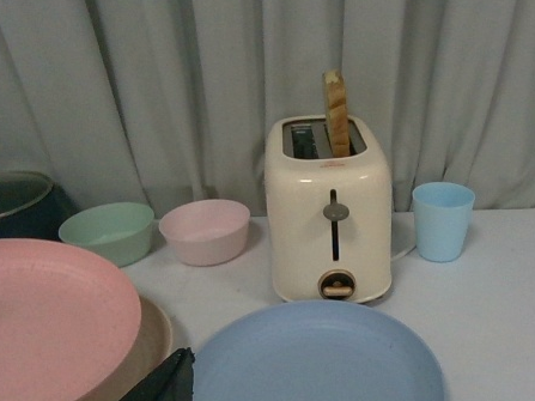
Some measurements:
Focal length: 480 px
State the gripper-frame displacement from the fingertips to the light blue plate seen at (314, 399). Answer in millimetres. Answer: 22 mm to the left, 261 mm down, 221 mm forward.
